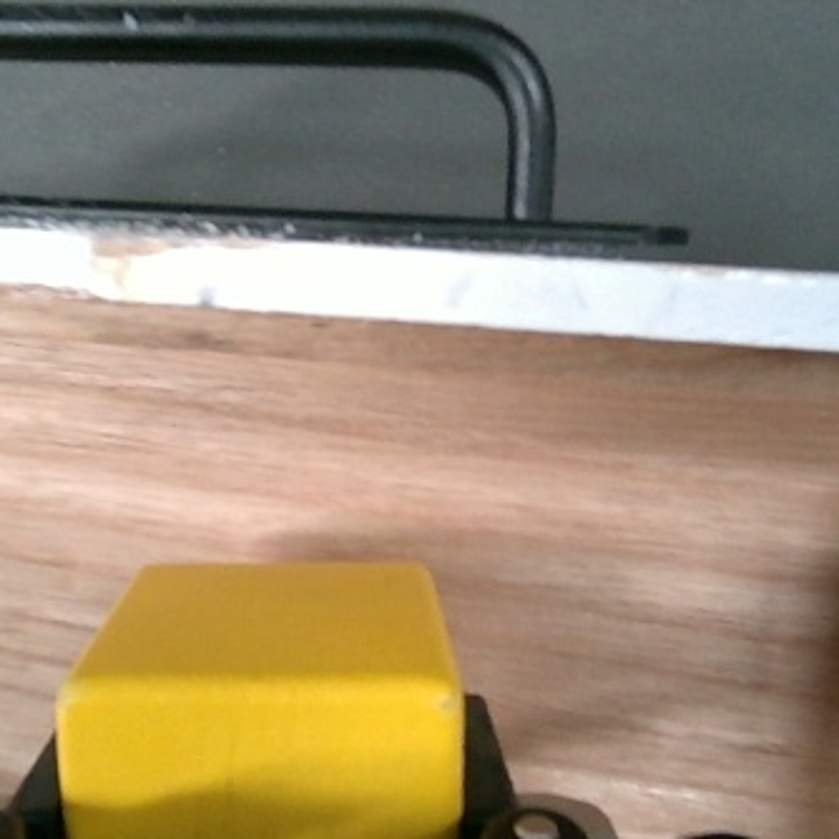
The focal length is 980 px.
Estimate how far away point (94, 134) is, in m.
0.288
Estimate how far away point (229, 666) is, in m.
0.121
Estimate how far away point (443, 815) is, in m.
0.119
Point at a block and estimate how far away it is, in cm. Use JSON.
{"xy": [257, 719], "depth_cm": 11.7}
